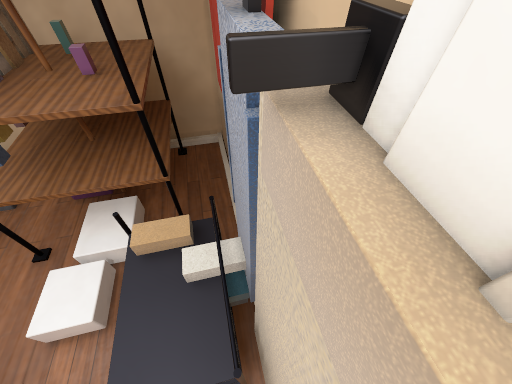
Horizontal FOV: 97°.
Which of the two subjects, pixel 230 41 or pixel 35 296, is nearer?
pixel 230 41

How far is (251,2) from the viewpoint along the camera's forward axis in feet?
1.216

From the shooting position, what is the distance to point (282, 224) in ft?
0.691

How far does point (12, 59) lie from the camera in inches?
54.29

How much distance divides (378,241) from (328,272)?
4.3 centimetres

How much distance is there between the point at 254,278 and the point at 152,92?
2174 mm

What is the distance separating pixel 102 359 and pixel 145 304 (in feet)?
2.758

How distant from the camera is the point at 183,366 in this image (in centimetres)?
78.7

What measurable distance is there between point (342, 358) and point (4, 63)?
2125 mm

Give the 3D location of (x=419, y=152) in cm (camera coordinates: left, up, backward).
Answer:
(-7.5, 1.8, -10.5)

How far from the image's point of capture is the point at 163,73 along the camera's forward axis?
2180mm

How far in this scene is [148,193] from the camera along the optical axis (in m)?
2.235

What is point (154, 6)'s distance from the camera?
5.968 feet

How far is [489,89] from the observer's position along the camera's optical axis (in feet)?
0.248

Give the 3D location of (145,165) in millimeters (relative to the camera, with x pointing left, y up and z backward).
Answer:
(755, 181, -1560)

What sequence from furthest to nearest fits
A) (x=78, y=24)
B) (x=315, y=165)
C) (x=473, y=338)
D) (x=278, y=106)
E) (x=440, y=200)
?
(x=78, y=24), (x=278, y=106), (x=315, y=165), (x=440, y=200), (x=473, y=338)

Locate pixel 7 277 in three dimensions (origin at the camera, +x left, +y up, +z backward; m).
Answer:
(1.824, -0.627, -1.675)

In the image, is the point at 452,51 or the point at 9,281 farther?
the point at 9,281

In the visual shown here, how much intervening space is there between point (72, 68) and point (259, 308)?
5.714ft

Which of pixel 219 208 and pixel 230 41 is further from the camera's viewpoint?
pixel 219 208

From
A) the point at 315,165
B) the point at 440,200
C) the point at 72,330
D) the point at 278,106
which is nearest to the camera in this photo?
the point at 440,200

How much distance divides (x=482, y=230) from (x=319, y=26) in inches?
14.26

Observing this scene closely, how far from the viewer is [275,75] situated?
135 millimetres
